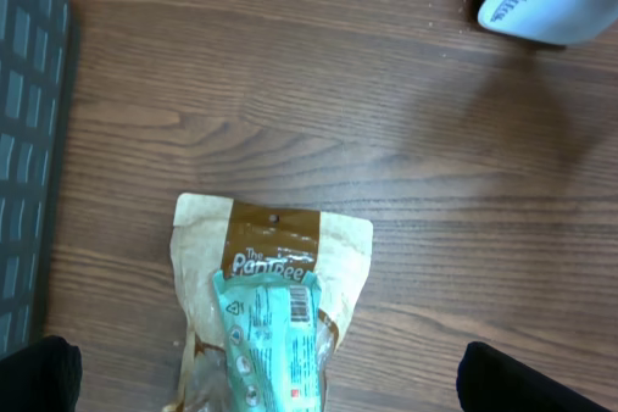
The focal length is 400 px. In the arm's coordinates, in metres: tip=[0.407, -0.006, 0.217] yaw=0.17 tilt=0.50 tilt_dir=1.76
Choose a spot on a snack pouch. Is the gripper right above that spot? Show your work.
Snack pouch: pixel (278, 250)
Where the gripper would land: (264, 279)
Error right in the image ≈ 0.009 m
Error up in the image ≈ 0.020 m
Image right, in the arm's axes = (cos(yaw), sin(yaw)) = (cos(0.17), sin(0.17)) = (0.986, 0.169)
Image up, in the arm's axes = (-sin(yaw), cos(yaw)) = (-0.169, 0.986)
Move = error right × image right + error up × image up = 0.009 × (0.986, 0.169) + 0.020 × (-0.169, 0.986) = (0.005, 0.021) m
New position = tip + move = (0.407, -0.006) + (0.005, 0.021) = (0.412, 0.015) m
Length of the move = √(0.005² + 0.021²) = 0.022 m
Lined up (within 0.02 m)? 0.022 ≥ 0.02, so no
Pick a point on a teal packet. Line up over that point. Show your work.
Teal packet: pixel (267, 302)
Where the gripper would land: (264, 279)
Error right in the image ≈ 0.003 m
Error up in the image ≈ -0.015 m
Image right, in the arm's axes = (cos(yaw), sin(yaw)) = (cos(0.17), sin(0.17)) = (0.986, 0.169)
Image up, in the arm's axes = (-sin(yaw), cos(yaw)) = (-0.169, 0.986)
Move = error right × image right + error up × image up = 0.003 × (0.986, 0.169) + (-0.015) × (-0.169, 0.986) = (0.005, -0.014) m
New position = tip + move = (0.407, -0.006) + (0.005, -0.014) = (0.412, -0.020) m
Length of the move = √(0.005² + (-0.014)²) = 0.015 m
Lined up already (within 0.02 m)? 0.015 < 0.02, so yes
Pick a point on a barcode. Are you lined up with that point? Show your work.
Barcode: pixel (300, 291)
Where the gripper would land: (264, 279)
Error right in the image ≈ 0.025 m
Error up in the image ≈ -0.008 m
Image right, in the arm's axes = (cos(yaw), sin(yaw)) = (cos(0.17), sin(0.17)) = (0.986, 0.169)
Image up, in the arm's axes = (-sin(yaw), cos(yaw)) = (-0.169, 0.986)
Move = error right × image right + error up × image up = 0.025 × (0.986, 0.169) + (-0.008) × (-0.169, 0.986) = (0.026, -0.004) m
New position = tip + move = (0.407, -0.006) + (0.026, -0.004) = (0.433, -0.010) m
Length of the move = √(0.026² + (-0.004)²) = 0.026 m
Lined up (within 0.02 m)? 0.026 ≥ 0.02, so no
